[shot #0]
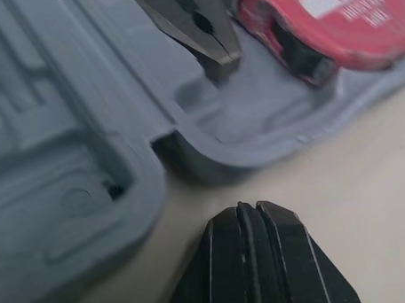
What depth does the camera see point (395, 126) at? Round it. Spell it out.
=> eleven centimetres
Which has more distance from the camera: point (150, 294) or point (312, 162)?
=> point (312, 162)
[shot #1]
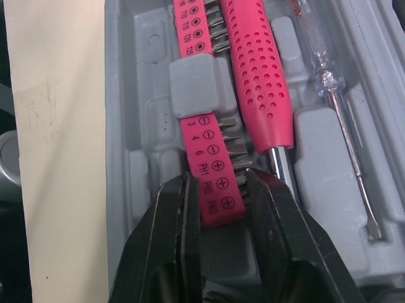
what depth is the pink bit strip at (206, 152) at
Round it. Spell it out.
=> eleven centimetres
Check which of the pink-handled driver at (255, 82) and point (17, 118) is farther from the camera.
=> point (17, 118)
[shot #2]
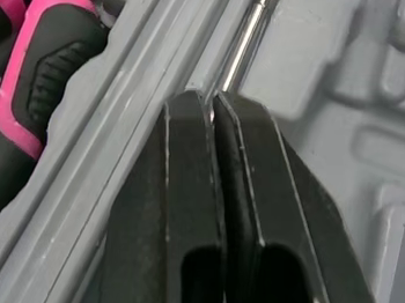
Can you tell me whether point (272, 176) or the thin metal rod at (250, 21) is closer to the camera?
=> point (272, 176)
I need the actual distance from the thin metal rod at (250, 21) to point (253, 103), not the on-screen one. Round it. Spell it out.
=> four centimetres
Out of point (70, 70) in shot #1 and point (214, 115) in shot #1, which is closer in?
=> point (214, 115) in shot #1
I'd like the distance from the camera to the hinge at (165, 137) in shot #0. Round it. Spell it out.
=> nine centimetres
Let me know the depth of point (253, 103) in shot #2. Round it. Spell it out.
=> nine centimetres
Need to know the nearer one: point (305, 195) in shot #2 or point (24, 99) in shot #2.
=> point (305, 195) in shot #2
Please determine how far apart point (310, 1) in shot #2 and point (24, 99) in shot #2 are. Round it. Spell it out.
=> eight centimetres
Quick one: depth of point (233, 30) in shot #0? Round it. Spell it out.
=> eleven centimetres
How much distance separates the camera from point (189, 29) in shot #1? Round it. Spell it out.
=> twelve centimetres
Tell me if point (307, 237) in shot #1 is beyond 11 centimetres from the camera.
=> no
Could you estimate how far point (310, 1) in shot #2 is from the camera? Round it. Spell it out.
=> twelve centimetres
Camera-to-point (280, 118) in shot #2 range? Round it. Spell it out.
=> ten centimetres
